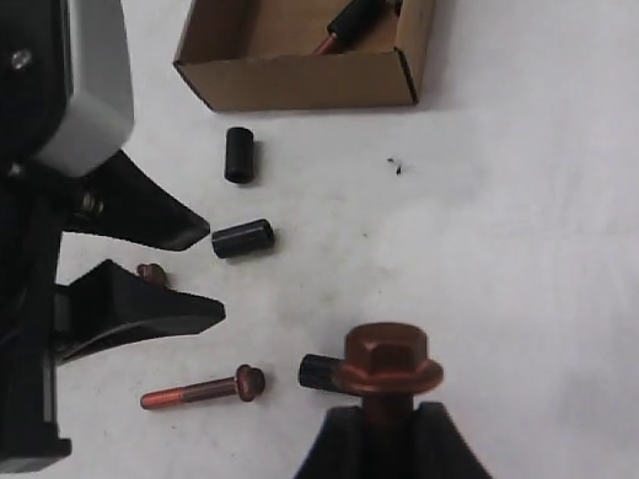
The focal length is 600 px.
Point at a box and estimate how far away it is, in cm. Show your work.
Pixel: (305, 76)
Edge pixels: (175, 56), (425, 56)
Size in pixels = 425 - 175 = 250 px
Real size ≈ 15.8 cm
Distance from the camera = focal length × real size / size in pixels = 600 × 15.8 / 250 = 37.9 cm
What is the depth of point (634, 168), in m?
0.334
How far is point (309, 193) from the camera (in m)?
0.380
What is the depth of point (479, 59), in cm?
38.7
